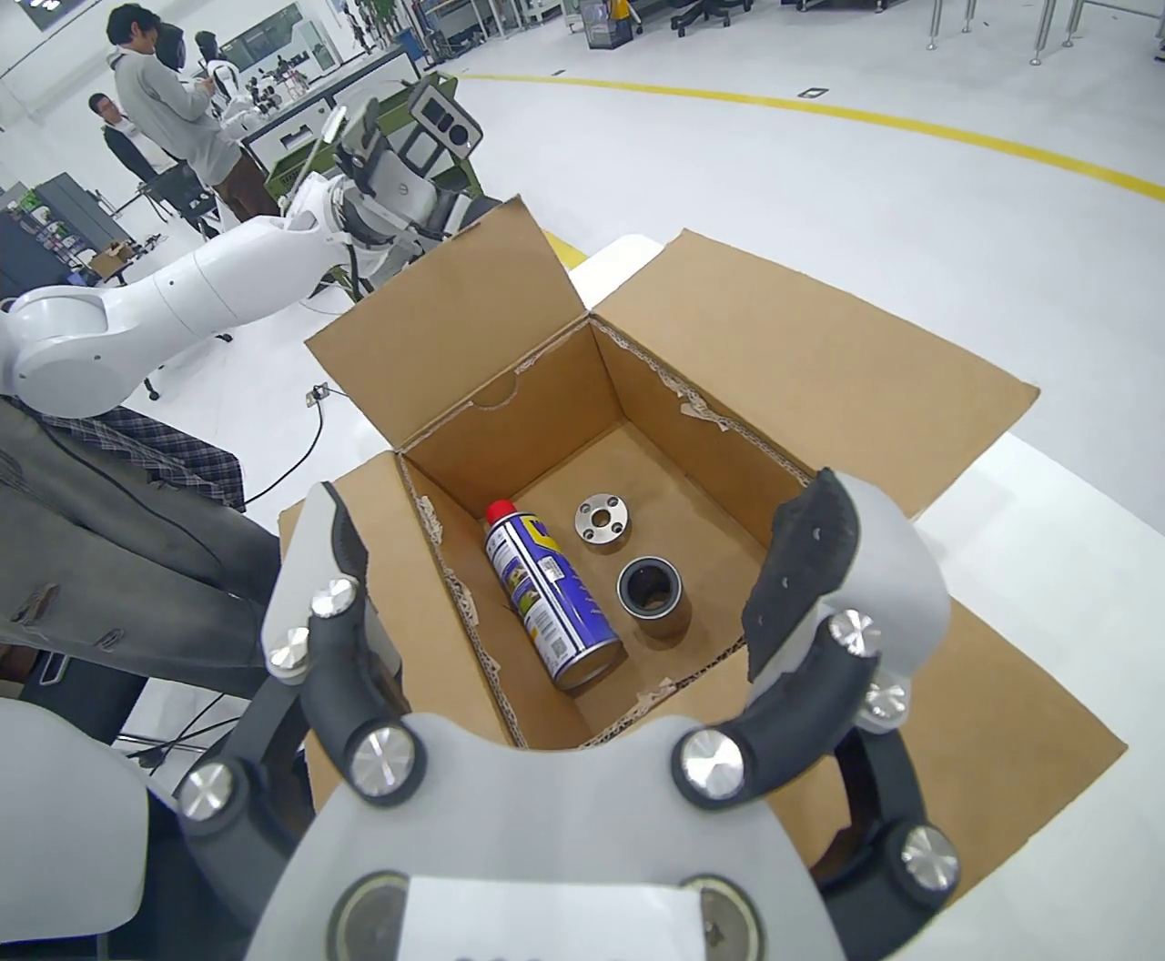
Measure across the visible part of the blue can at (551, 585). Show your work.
True size ~ 6.1 cm
Opposite edges: (515, 609), (575, 571)
Apparent size = sqrt((575 - 515)**2 + (609 - 571)**2) = 71 px
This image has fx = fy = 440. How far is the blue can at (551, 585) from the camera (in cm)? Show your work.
Distance = focal length * true size / apparent size = 440 * 6.1 / 71 = 37.8 cm
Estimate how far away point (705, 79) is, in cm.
258.7
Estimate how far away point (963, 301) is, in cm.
117.8
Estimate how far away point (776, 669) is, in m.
0.074
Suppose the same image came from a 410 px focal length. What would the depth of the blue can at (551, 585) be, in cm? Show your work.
Distance = focal length * true size / apparent size = 410 * 6.1 / 71 = 35.2 cm
